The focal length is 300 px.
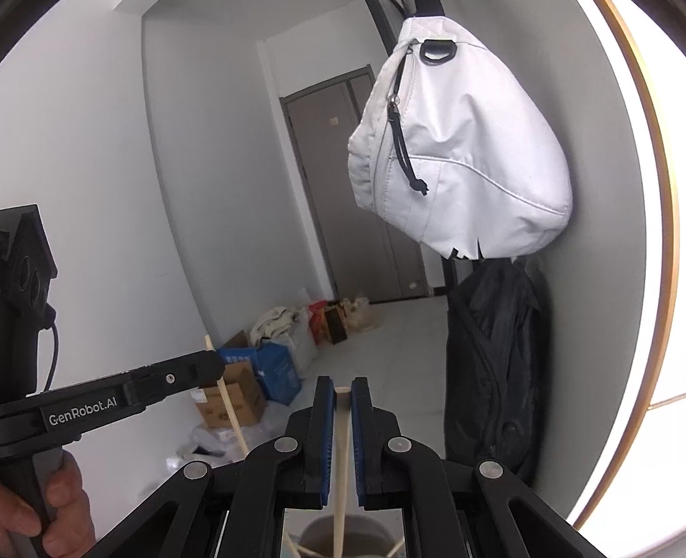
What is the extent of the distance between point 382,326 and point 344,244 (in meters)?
0.846

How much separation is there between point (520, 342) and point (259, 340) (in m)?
1.381

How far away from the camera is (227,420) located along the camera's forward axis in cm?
110.9

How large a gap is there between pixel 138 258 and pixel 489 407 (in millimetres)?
1303

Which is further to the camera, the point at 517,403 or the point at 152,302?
the point at 152,302

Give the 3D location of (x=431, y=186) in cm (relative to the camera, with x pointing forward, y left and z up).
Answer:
(25.1, -7.9, 8.5)

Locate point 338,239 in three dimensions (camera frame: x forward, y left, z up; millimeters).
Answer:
(2581, 39, 347)

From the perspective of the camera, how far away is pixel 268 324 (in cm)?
150.4

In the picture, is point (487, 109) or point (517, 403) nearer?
point (487, 109)

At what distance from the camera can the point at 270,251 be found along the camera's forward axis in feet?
6.678

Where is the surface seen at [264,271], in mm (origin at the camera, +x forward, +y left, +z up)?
(1919, 522, 58)

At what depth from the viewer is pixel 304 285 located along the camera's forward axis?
2395 mm

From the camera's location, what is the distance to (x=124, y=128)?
966 mm

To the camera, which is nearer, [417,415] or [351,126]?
[417,415]

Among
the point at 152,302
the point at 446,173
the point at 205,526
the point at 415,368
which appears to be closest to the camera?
the point at 205,526

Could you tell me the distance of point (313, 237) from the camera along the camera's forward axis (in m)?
2.583

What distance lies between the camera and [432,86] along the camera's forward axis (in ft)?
0.659

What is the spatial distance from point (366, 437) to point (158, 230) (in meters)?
1.395

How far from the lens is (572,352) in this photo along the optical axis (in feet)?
0.779

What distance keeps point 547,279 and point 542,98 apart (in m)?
0.222

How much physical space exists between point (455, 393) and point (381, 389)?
1.085 m

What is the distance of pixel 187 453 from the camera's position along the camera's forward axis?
99.5 cm

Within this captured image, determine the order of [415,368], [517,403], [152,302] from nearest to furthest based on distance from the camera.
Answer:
[517,403]
[152,302]
[415,368]
